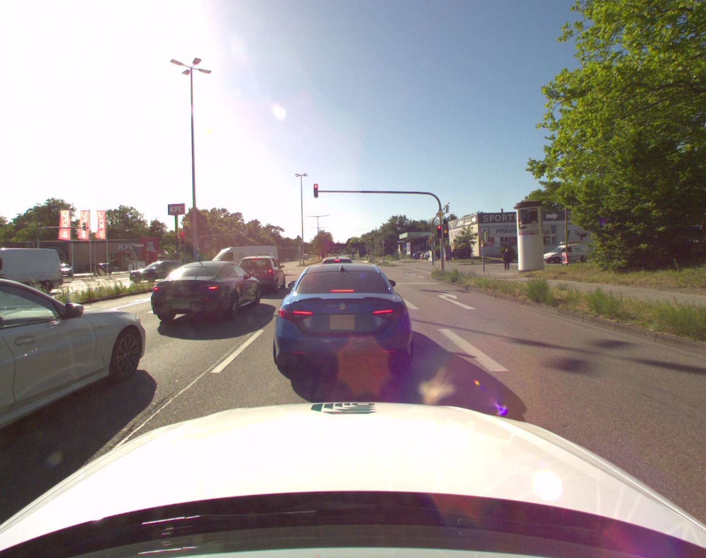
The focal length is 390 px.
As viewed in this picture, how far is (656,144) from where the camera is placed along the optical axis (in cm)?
1312

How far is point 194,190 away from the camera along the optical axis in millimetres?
25342

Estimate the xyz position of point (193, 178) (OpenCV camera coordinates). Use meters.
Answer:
(-10.68, -6.67, 25.26)

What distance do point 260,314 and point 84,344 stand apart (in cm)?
636

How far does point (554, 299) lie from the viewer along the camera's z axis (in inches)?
424

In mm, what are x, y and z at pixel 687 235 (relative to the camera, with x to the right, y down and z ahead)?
(11057, -1480, 13337)

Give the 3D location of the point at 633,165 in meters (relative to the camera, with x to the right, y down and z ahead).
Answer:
(9.52, -3.87, 13.51)

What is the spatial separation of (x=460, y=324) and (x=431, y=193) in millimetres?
17441

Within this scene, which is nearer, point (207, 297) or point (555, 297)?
point (207, 297)

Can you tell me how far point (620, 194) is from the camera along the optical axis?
14.7 metres

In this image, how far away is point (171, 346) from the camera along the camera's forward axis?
6683 mm

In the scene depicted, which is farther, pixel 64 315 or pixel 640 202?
pixel 640 202

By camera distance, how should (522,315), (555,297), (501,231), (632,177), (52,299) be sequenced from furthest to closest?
(501,231), (632,177), (555,297), (522,315), (52,299)

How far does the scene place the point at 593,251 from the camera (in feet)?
57.1

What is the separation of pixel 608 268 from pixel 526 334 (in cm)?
1141

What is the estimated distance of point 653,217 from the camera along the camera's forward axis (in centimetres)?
1377

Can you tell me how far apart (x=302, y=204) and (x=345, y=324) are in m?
58.0

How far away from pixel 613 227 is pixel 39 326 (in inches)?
683

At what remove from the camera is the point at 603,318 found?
8.53 meters

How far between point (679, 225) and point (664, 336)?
871cm

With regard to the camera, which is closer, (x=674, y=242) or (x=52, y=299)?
(x=52, y=299)

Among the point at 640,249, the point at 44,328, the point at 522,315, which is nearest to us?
the point at 44,328

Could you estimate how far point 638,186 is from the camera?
13.2 meters
